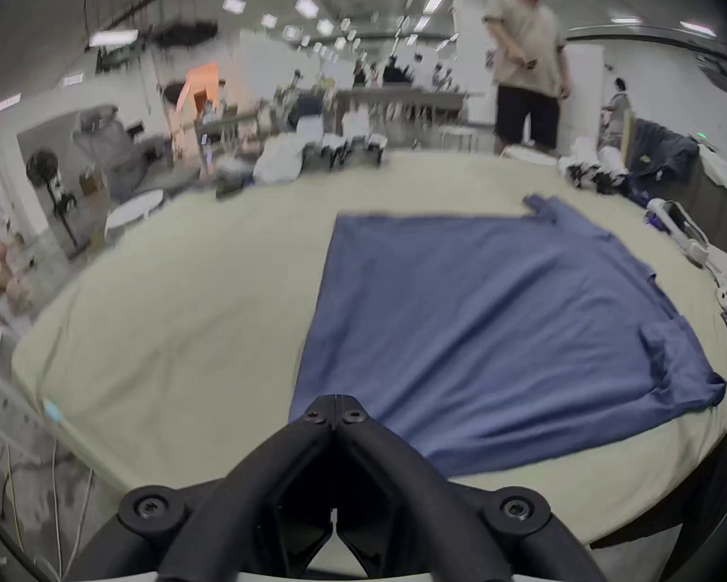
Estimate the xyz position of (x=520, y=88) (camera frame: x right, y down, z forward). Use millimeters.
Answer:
(973, -1163, 1101)

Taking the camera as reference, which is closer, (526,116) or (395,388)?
(395,388)

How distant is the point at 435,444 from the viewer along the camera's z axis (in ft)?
0.61

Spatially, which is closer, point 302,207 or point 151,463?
point 151,463

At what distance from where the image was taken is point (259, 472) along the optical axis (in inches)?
2.32

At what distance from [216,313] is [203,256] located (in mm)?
173

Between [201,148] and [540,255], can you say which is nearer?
[540,255]

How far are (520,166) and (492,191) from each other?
0.39 metres

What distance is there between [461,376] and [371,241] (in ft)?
0.86

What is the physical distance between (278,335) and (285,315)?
0.03 metres

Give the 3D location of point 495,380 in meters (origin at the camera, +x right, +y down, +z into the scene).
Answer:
(0.128, 0.085, 0.230)

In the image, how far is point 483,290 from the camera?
12.93 inches

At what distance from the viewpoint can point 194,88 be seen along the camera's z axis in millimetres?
4507

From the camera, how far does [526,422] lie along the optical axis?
0.631 ft

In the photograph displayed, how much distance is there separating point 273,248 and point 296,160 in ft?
1.55

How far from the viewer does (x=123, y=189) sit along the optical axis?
0.97 meters

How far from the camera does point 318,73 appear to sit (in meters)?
5.05

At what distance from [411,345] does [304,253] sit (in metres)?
0.23

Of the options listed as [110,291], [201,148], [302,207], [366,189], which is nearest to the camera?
[110,291]

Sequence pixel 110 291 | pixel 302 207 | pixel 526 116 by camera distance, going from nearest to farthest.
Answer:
pixel 110 291 → pixel 302 207 → pixel 526 116

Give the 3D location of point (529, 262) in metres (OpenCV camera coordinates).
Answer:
(0.264, -0.042, 0.372)

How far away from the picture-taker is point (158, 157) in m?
4.71

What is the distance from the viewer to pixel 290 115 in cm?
195.1
